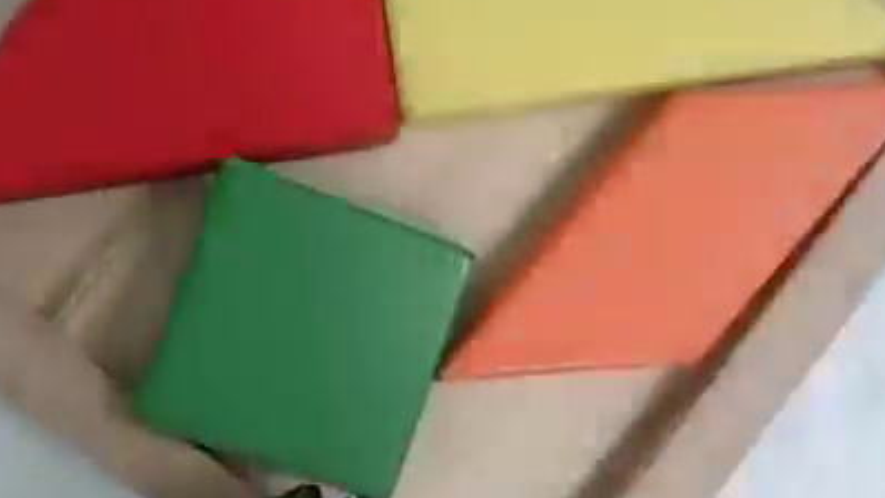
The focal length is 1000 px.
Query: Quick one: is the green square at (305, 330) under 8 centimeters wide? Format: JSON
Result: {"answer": true}
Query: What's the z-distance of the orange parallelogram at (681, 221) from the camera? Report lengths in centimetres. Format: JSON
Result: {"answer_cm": 13.3}
